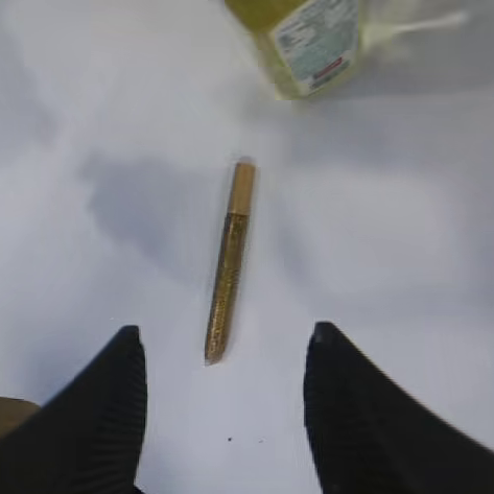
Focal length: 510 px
Please report the distance between the lens and the gold tube located at <232, 245>. (Unit: mm) A rough figure will do. Just the number. 320
